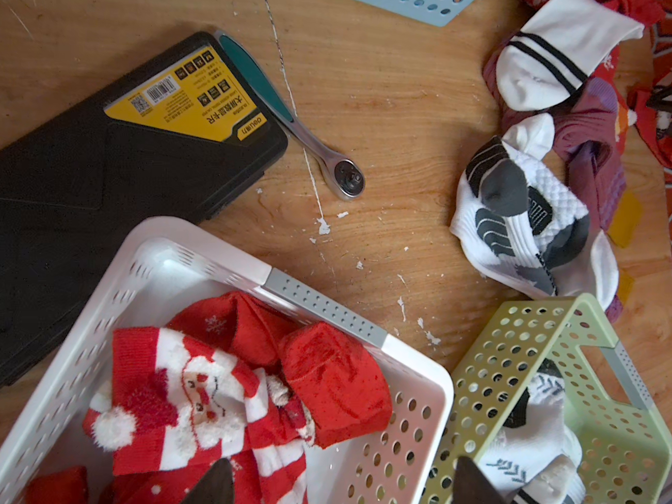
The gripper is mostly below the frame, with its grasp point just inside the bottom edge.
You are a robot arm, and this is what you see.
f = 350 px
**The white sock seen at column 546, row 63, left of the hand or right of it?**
Right.

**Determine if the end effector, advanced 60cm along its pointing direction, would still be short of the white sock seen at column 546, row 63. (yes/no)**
No.

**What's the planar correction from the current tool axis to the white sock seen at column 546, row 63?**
Right by 19.6cm, then up by 11.0cm.

